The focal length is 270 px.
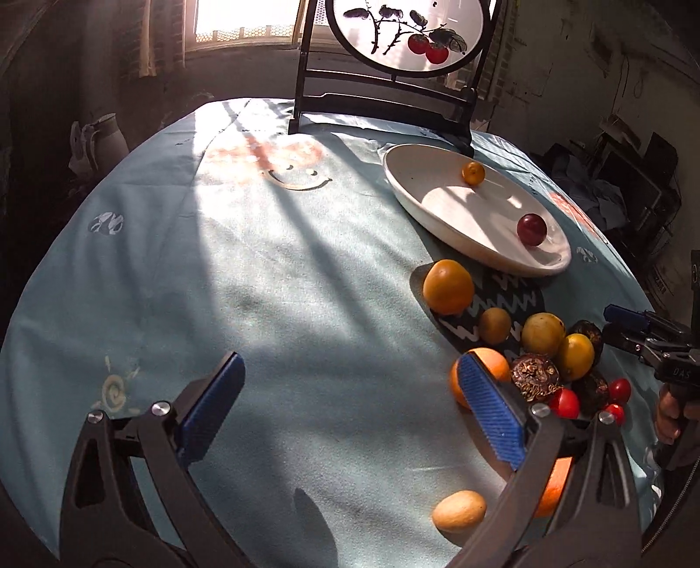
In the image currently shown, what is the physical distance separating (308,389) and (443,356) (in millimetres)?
91

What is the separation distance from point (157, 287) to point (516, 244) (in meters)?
0.353

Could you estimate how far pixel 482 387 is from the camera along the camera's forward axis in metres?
0.089

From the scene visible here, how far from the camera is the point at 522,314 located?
207 millimetres

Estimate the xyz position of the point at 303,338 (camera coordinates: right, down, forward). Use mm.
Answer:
(-28, 37, 161)

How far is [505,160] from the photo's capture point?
504mm

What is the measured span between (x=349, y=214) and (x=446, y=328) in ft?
0.452

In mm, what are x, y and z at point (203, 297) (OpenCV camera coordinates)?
(-100, 14, 164)

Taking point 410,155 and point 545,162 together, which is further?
point 545,162

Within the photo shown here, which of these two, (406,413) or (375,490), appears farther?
(406,413)

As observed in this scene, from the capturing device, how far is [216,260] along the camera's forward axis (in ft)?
0.611

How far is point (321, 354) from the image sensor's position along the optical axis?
0.156 meters

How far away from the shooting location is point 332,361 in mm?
154

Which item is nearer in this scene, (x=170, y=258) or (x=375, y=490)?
(x=375, y=490)

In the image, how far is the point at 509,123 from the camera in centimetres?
100.7

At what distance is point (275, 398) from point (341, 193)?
8.45 inches

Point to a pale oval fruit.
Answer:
[458, 510]

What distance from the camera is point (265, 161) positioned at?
29.8 centimetres
